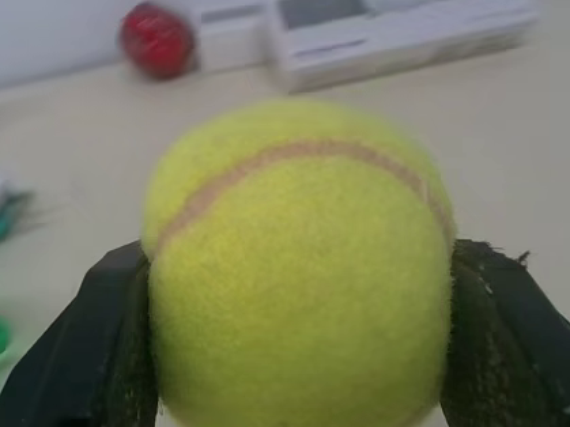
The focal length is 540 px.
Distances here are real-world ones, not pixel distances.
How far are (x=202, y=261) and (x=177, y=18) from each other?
356 mm

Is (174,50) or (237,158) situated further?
(174,50)

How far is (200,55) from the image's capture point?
1.368ft

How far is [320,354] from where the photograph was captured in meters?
0.072

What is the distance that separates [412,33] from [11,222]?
0.985 ft

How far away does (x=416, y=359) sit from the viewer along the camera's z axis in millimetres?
76

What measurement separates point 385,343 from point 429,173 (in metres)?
0.030

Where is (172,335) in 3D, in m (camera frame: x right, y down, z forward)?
(-0.016, 0.018, 0.078)

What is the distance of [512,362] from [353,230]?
0.025 m

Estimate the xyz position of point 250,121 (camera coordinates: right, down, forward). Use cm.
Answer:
(-0.6, -1.5, 8.9)

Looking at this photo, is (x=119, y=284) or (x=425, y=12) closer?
(x=119, y=284)

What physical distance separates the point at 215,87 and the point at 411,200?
34.6cm

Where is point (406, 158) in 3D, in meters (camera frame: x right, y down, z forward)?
(0.019, -0.009, 0.086)

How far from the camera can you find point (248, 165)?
0.079 m

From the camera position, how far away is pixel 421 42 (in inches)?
15.64

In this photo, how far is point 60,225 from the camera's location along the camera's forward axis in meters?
0.285

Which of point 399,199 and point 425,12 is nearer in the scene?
point 399,199

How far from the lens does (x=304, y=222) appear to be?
0.074 meters

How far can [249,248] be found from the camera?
0.073 meters

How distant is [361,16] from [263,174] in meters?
0.356

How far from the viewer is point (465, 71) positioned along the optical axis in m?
0.406
